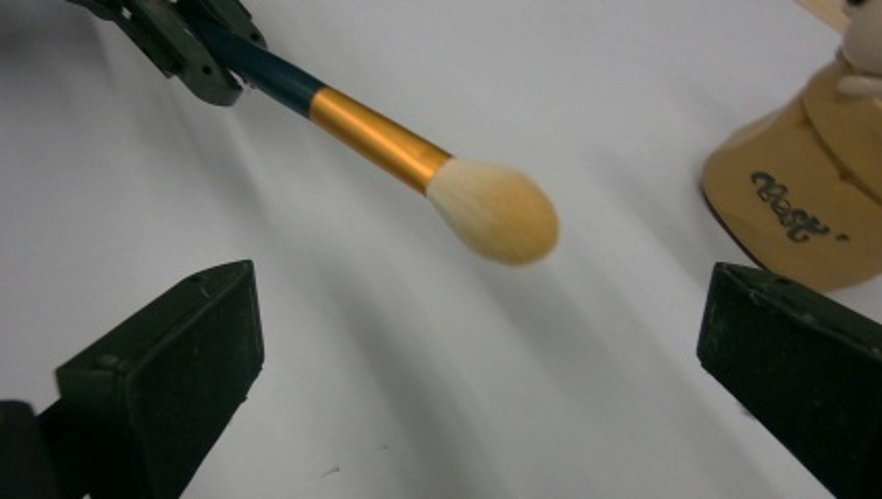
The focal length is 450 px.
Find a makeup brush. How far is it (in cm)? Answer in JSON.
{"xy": [491, 202], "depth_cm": 11.6}
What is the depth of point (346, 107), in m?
0.133
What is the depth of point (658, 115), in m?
0.240
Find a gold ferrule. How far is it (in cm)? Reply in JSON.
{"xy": [406, 154], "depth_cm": 12.7}
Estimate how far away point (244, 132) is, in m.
0.213
